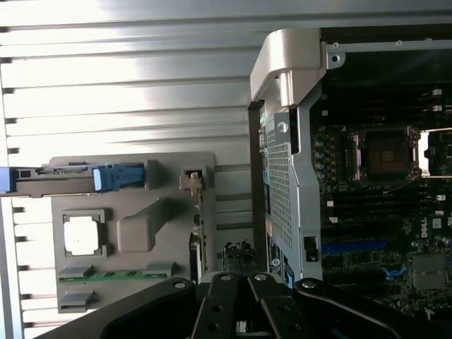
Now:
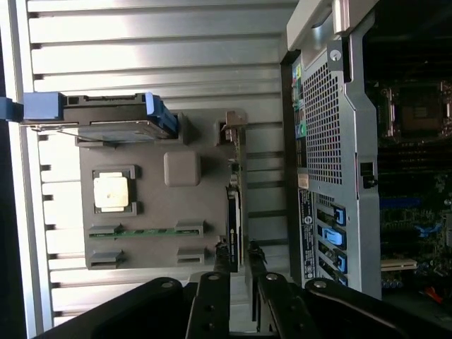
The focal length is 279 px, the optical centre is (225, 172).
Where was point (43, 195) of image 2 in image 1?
[16, 237]
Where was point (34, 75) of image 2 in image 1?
[6, 120]
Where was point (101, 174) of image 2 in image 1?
[71, 218]
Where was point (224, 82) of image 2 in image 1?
[193, 125]
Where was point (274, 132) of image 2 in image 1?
[243, 174]
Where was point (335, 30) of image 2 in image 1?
[282, 104]
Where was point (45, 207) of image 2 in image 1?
[18, 248]
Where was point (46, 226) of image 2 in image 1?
[19, 267]
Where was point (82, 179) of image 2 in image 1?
[54, 222]
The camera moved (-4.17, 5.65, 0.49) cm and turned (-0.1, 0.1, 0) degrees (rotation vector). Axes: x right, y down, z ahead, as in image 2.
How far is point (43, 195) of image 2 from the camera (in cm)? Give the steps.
In image 1: (16, 237)
Lens distortion: small
Corrected for the turn = (16, 237) rotated by (0.1, -0.1, 0) degrees = (15, 237)
Disparity in y = 237 - 195 = 42 px
Pixels from centre = 237 - 172 = 65 px
Depth = (focal length * move down - pixels from centre * move ahead) / disparity = (279 * 5.65 - 65 * 0.49) / 42 = (1576.35 - 31.85) / 42 = 1544.5 / 42 = 36.8 cm
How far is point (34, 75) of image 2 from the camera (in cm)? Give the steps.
In image 1: (6, 120)
Lens distortion: small
Corrected for the turn = (6, 120) rotated by (0.1, -0.1, 0) degrees = (5, 119)
Disparity in y = 119 - 75 = 44 px
Pixels from centre = 119 - 172 = -53 px
Depth = (focal length * move down - pixels from centre * move ahead) / disparity = (279 * 5.65 - (-53) * 0.49) / 44 = (1576.35 - (-25.97)) / 44 = 1602.32 / 44 = 36.4 cm
